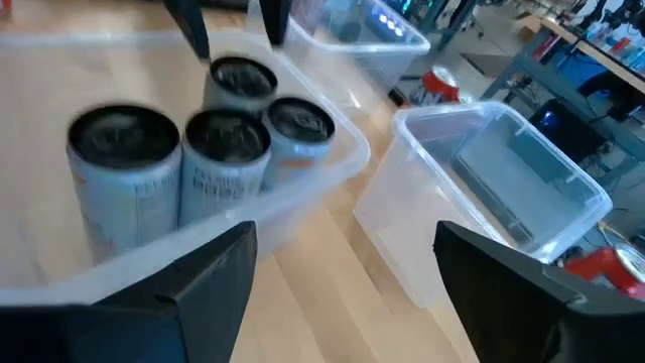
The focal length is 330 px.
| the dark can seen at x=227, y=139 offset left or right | left 0.069 m |
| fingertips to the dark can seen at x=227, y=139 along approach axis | 0.107 m |
